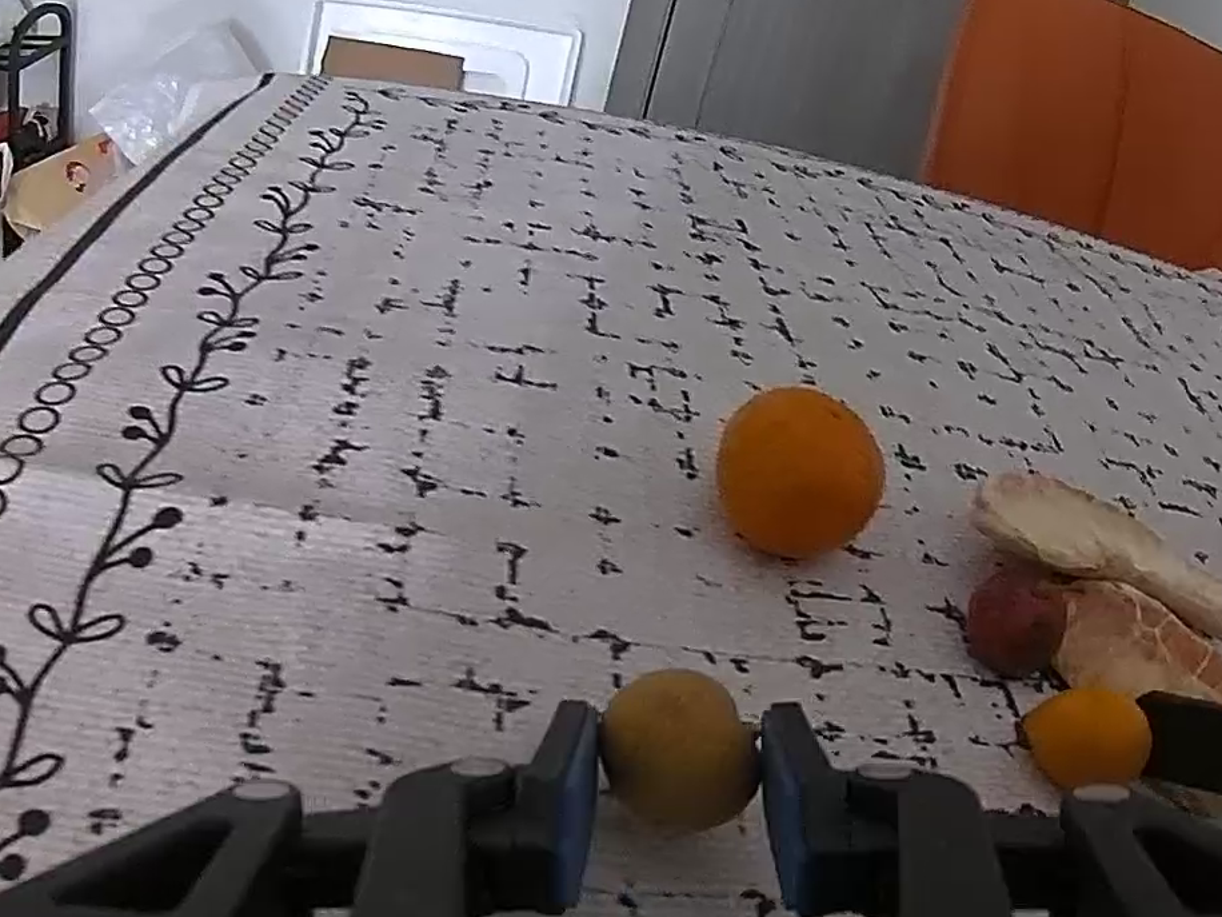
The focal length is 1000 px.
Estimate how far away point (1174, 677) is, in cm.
21.5
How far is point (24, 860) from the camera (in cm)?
12.3
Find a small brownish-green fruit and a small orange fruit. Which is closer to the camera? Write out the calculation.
Small brownish-green fruit: pixel (677, 746), depth ≈ 14.0 cm
Small orange fruit: pixel (802, 475), depth ≈ 22.4 cm
Compare the depths: 14.0 < 22.4
Closer: small brownish-green fruit
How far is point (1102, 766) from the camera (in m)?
0.19
